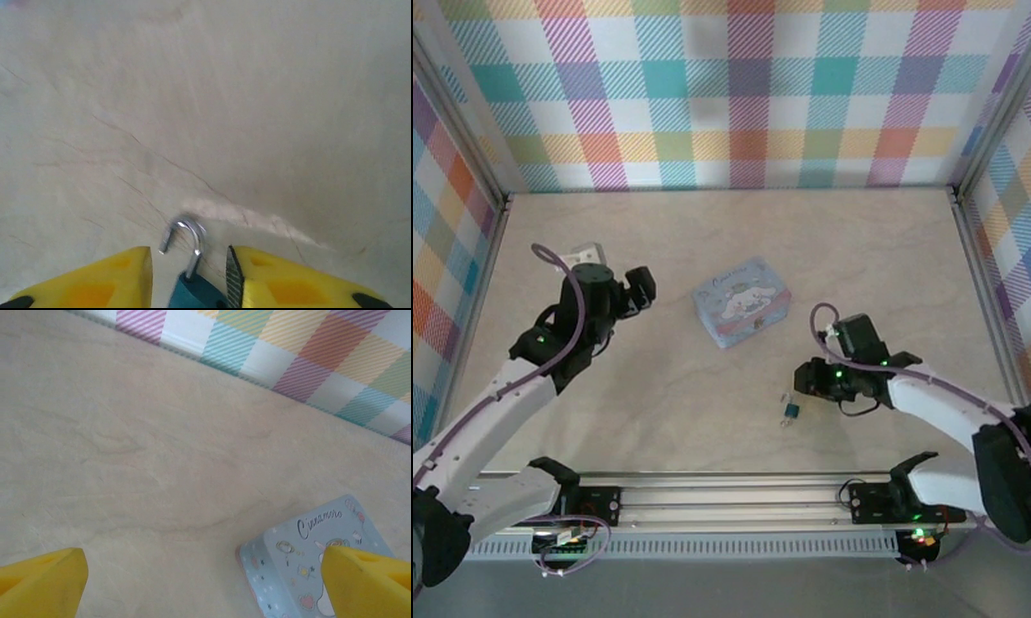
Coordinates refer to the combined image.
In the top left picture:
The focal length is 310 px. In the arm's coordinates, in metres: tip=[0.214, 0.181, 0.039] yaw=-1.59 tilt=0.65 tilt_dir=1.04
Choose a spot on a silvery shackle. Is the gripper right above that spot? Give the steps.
Silvery shackle: at (186, 237)
Spot straight below the gripper: (236, 224)
Offset right in the picture ≈ -0.024 m
Offset up in the picture ≈ -0.011 m
Picture right, in the arm's axes = (cos(yaw), sin(yaw)) = (cos(-1.59), sin(-1.59)) = (-0.019, -1.000)
Picture up, in the arm's axes = (-sin(yaw), cos(yaw)) = (1.000, -0.019)
Move = offset right · picture right + offset up · picture up = -0.024 · (-0.019, -1.000) + (-0.011) · (1.000, -0.019) = (-0.011, 0.024) m
New position = tip + move = (0.214, 0.181) + (-0.011, 0.024) = (0.203, 0.205) m
Length of the move = √((-0.011)² + 0.024²) = 0.026 m
Lined up (within 0.02 m)? 0.026 ≥ 0.02, so no
